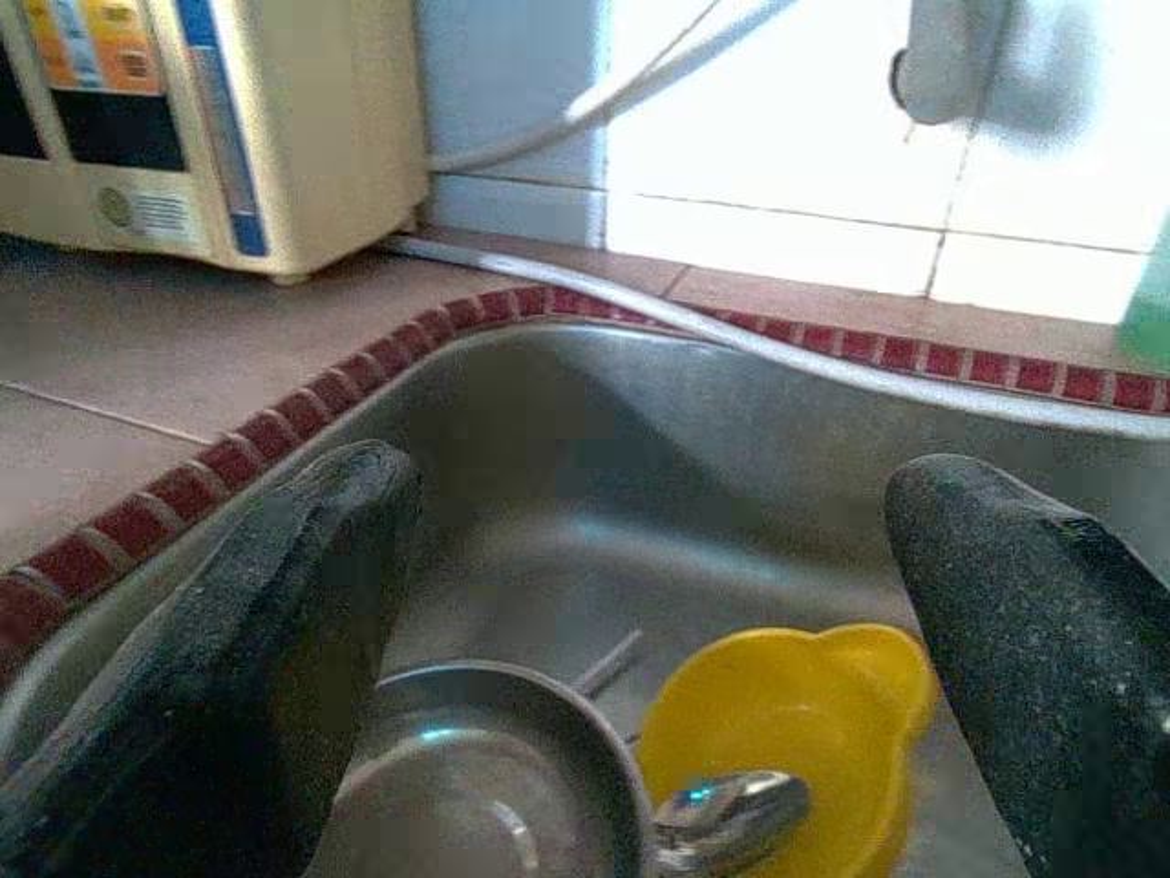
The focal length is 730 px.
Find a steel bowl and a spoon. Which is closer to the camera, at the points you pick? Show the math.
Steel bowl: pixel (474, 785), depth ≈ 30.5 cm
Spoon: pixel (724, 814), depth ≈ 26.6 cm
Depths: 26.6 < 30.5
Closer to the camera: spoon
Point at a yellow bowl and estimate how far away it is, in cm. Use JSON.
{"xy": [785, 732], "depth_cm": 28.8}
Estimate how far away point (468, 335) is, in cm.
37.3
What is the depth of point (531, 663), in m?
0.372
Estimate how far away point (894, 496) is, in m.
0.099
